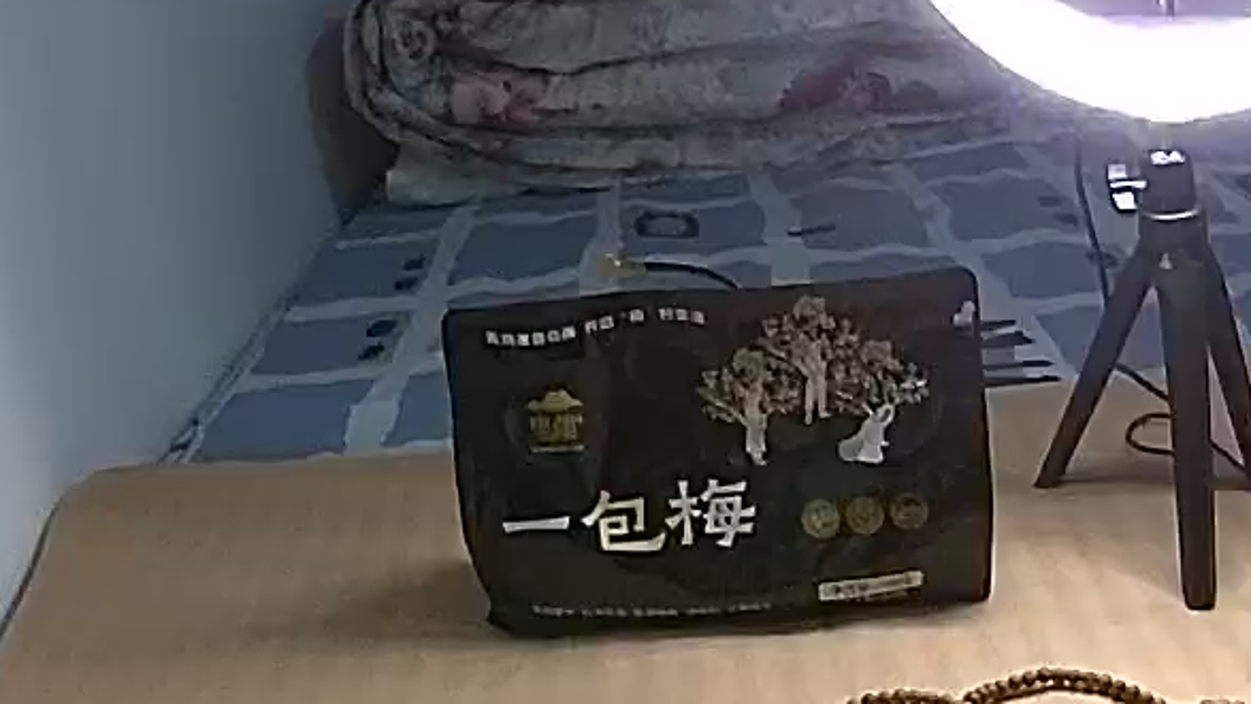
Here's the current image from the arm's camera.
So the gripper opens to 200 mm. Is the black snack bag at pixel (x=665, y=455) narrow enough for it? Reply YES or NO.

YES.

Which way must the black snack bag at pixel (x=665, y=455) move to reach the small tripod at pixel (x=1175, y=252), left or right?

Right.

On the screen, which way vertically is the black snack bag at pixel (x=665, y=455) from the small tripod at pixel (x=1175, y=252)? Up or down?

Down.

